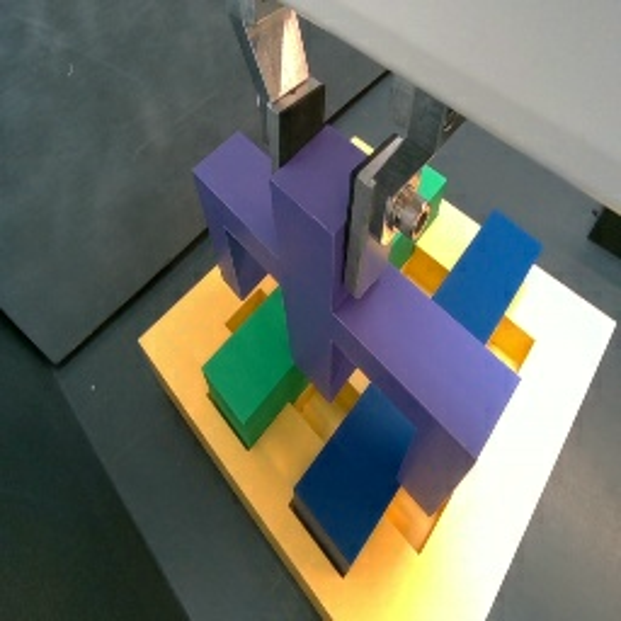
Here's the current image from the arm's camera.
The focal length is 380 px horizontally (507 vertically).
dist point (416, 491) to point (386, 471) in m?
0.015m.
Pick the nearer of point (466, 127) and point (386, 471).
Point (386, 471).
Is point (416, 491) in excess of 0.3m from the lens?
No.
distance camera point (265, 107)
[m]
0.132m.
